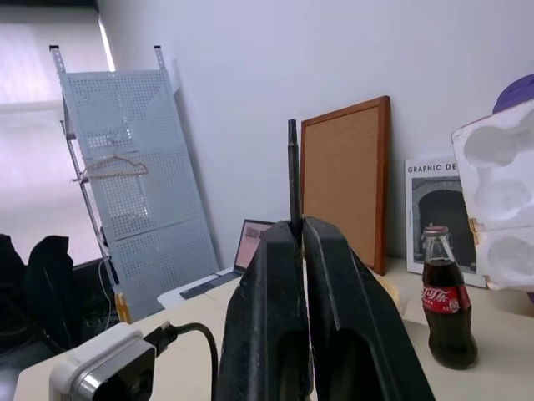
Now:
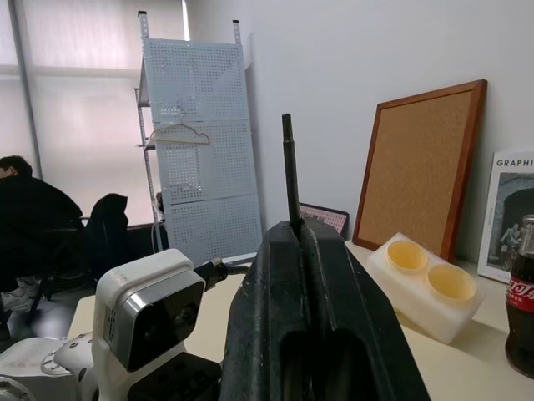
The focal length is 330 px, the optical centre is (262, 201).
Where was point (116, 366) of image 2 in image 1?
out of view
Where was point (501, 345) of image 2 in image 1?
[426, 341]
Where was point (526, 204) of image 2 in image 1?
[435, 204]
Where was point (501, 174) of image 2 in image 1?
[413, 179]
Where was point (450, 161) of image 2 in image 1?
[370, 171]
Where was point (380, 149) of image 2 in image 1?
[309, 164]
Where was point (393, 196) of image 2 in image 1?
[327, 207]
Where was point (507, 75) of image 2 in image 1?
[404, 92]
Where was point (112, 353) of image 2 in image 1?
out of view
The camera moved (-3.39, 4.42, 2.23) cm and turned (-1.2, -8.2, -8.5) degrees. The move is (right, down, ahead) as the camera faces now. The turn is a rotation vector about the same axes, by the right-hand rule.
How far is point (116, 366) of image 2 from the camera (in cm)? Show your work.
Match in image 1: out of view, so can't triangulate
Estimated depth: about 15.5 cm
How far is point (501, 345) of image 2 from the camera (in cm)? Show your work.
Match in image 1: (426, 341)
Lens distortion: small
Without the rotation = (426, 341) rotated by (1.2, 8.2, 8.5) degrees = (463, 372)
Parallax in x = 463 - 501 = -38 px
Pixels from centre = 463 - 262 = 201 px
Depth = (focal length * move right - pixels from centre * move ahead) / parallax = (330 * (-3.39) - 201 * 2.23) / (-38) = (-1118.7 - 448.23) / (-38) = -1566.93 / (-38) = 41.2 cm
